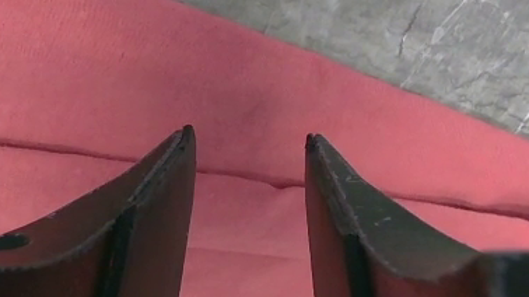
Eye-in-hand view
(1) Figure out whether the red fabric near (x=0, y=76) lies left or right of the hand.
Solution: left
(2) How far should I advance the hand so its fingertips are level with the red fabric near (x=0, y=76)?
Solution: 2.5cm
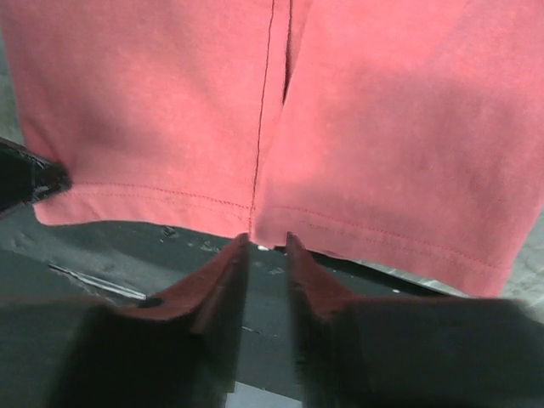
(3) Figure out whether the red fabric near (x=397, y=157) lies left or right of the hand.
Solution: right
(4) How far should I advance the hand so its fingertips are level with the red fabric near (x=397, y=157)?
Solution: 3.5cm
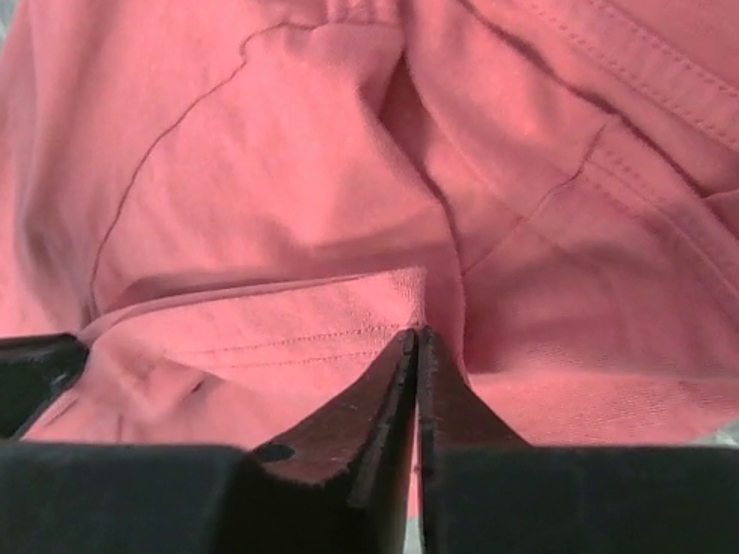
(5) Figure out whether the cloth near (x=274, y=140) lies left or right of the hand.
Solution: left
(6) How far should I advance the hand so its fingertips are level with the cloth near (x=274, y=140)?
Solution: 5.8cm
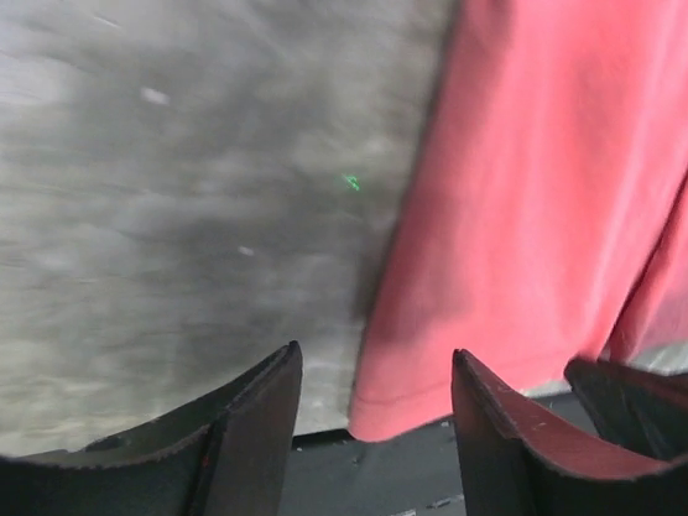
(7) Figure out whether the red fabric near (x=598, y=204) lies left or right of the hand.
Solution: right
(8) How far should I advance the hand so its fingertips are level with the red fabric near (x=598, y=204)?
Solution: 6.3cm
